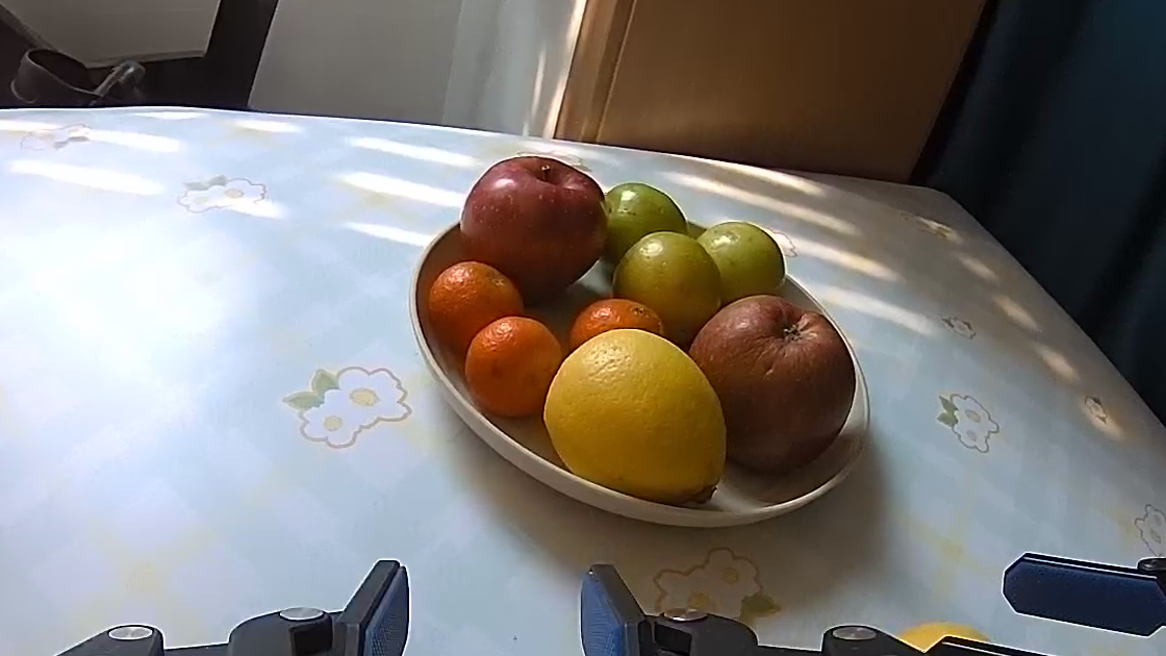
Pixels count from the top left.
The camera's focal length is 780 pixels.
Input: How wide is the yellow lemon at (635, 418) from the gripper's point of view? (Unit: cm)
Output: 6.1 centimetres
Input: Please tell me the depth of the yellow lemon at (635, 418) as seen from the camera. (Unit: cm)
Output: 24.0 centimetres
